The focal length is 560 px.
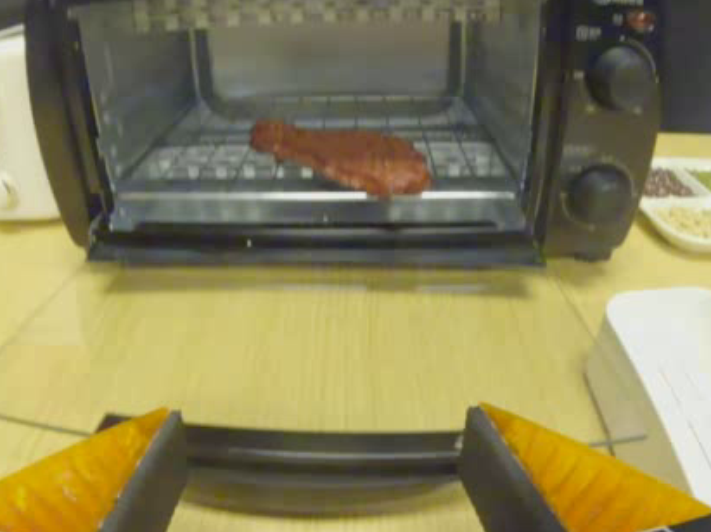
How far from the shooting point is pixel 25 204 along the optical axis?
0.377 metres

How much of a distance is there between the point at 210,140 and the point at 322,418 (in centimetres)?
26.1

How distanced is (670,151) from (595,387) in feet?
1.358

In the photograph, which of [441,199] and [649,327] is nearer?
[649,327]

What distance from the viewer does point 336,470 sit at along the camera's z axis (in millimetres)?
162

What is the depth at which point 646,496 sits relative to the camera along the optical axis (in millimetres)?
96

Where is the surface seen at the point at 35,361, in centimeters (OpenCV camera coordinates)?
(-16.6, 6.3, 25.5)

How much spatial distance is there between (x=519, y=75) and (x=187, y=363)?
25.6 centimetres

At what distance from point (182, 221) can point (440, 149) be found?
0.181 m

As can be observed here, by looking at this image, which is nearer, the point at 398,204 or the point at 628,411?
the point at 628,411

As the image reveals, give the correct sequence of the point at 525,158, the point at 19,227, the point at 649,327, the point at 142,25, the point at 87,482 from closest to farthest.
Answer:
the point at 87,482 < the point at 649,327 < the point at 525,158 < the point at 142,25 < the point at 19,227

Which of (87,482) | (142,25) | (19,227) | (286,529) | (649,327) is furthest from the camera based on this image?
(19,227)

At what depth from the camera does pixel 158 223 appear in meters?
0.318

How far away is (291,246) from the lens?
0.318 meters

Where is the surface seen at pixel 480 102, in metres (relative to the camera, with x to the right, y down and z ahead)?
(0.095, -0.138, 0.395)

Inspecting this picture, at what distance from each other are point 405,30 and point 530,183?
0.250m

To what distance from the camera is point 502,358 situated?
0.873 ft

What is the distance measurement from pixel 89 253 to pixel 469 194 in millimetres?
228

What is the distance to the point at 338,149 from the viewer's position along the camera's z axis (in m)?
0.331

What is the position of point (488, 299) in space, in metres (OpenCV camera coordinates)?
(0.075, 0.023, 0.309)

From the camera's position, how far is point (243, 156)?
14.37 inches

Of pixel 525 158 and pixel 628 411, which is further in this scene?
pixel 525 158

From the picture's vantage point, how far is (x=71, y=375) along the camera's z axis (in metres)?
0.249
